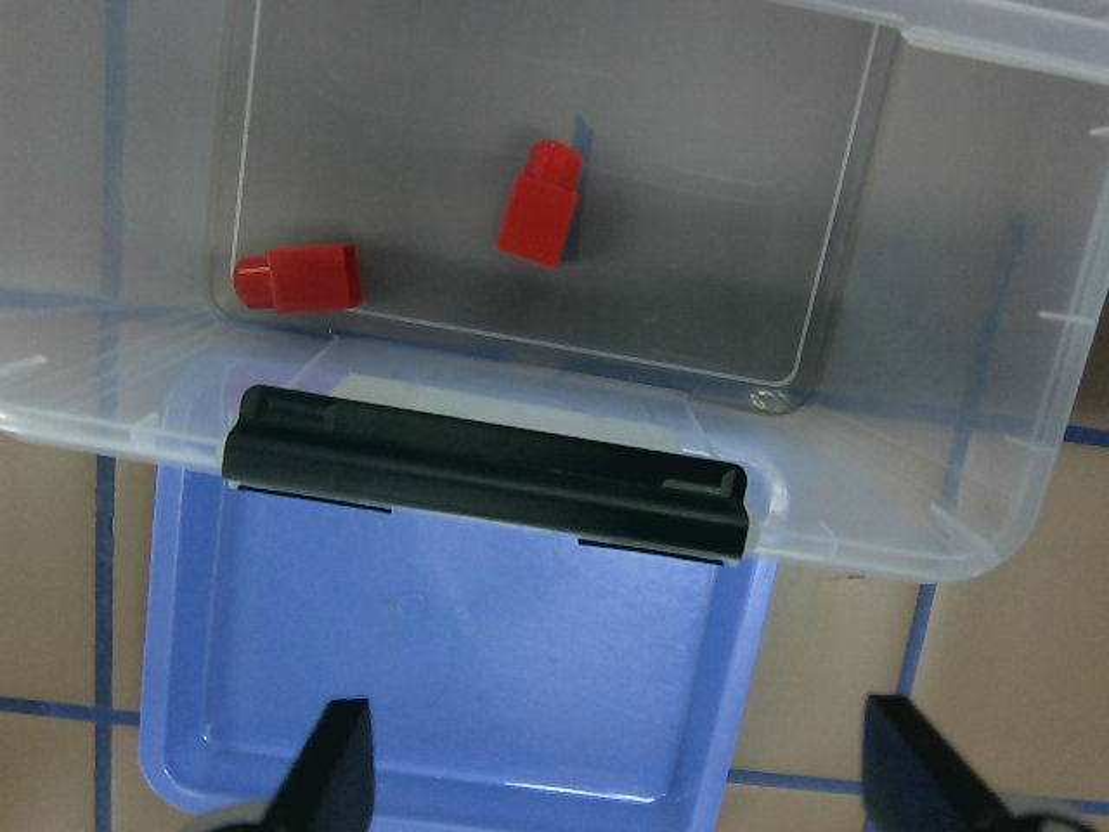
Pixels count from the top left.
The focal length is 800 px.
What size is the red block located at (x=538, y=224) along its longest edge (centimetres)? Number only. 5.8
